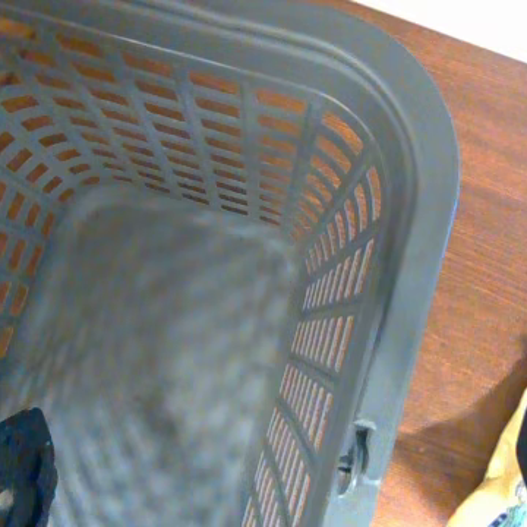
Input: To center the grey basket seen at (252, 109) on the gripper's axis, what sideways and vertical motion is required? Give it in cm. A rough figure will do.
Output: 2 centimeters to the left / 4 centimeters up.
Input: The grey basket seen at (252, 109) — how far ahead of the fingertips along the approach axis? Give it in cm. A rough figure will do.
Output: Approximately 18 centimeters.
